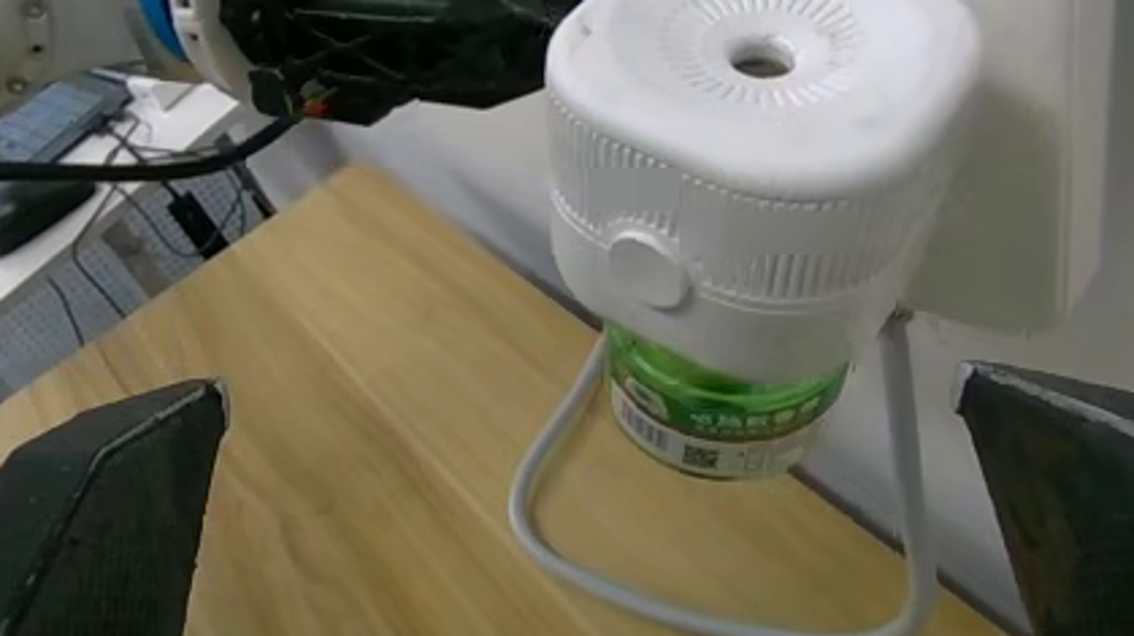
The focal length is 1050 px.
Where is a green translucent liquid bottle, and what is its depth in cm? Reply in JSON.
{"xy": [713, 426], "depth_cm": 18.0}
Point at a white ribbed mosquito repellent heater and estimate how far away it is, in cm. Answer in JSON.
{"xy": [761, 93], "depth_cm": 14.4}
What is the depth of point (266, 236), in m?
0.630
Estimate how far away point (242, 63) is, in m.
0.258
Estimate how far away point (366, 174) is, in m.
0.650
